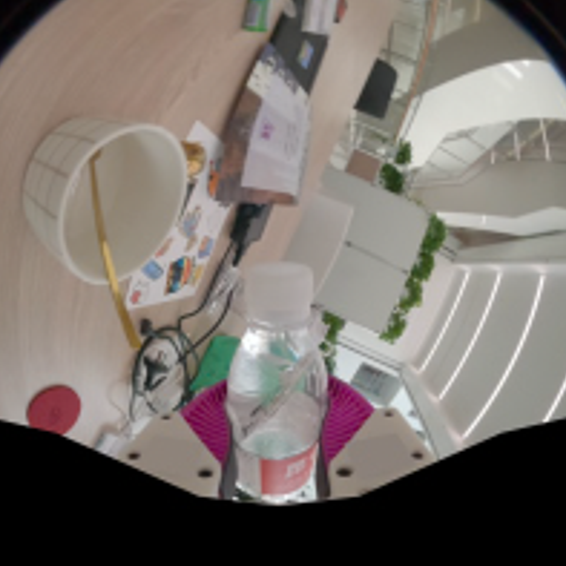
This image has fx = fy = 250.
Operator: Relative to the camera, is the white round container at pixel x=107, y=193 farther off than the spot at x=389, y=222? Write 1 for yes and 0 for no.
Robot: 0
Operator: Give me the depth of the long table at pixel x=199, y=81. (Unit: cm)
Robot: Depth: 16.4 cm.
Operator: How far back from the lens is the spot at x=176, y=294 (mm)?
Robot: About 315 mm from the camera.
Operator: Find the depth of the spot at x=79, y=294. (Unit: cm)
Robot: 16.0 cm from the camera.
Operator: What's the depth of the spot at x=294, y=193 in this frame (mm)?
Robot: It's roughly 408 mm from the lens.
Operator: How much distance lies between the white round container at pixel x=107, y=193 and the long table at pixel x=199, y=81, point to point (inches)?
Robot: 5.4 in or so.
